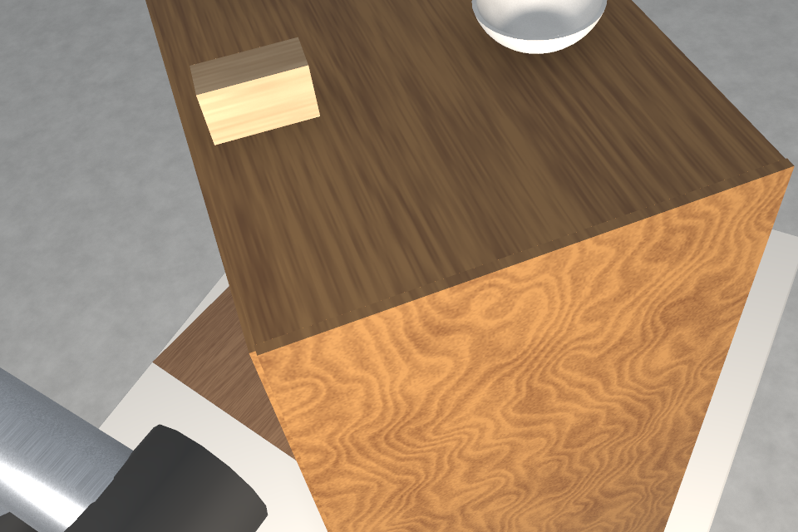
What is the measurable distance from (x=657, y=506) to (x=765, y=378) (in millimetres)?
1136

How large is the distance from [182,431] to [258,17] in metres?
0.60

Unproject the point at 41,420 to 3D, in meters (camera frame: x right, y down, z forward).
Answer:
(-0.177, 0.076, 0.424)

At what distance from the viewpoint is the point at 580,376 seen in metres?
0.56

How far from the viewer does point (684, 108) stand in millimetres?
508

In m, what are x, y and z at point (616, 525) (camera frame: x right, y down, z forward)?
(0.206, 0.247, 0.811)

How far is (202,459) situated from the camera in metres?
0.40

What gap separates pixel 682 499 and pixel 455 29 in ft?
1.99

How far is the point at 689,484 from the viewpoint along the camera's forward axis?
938 mm

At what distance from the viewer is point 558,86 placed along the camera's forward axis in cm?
53.1

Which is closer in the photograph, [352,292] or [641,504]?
[352,292]

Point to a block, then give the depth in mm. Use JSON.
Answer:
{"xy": [255, 91], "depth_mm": 509}

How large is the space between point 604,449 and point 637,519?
0.20 metres

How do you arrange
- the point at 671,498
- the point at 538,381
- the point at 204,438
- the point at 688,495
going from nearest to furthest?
the point at 538,381, the point at 671,498, the point at 688,495, the point at 204,438

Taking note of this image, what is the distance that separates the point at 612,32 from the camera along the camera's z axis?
1.834 ft

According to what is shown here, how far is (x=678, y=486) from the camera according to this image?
2.596 feet

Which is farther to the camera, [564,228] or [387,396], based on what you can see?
[387,396]

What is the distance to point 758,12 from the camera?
101.63 inches
